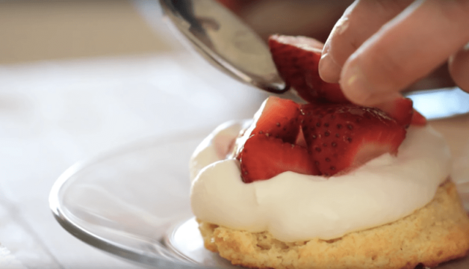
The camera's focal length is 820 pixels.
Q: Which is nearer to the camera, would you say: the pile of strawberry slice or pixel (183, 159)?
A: the pile of strawberry slice
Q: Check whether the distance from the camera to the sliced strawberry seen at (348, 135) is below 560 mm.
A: yep
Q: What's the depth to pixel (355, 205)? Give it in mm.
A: 218 mm
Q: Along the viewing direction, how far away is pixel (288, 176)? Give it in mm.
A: 223 mm
